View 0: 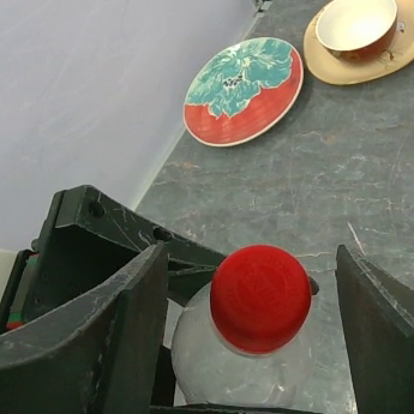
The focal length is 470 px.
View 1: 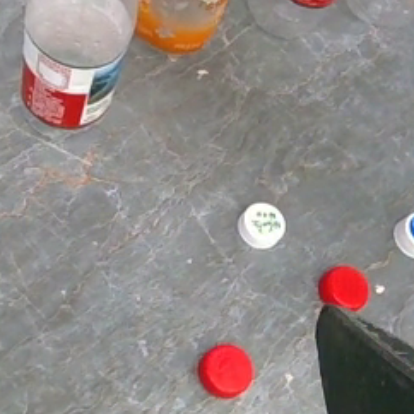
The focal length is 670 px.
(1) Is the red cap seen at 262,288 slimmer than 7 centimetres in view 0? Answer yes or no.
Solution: Yes.
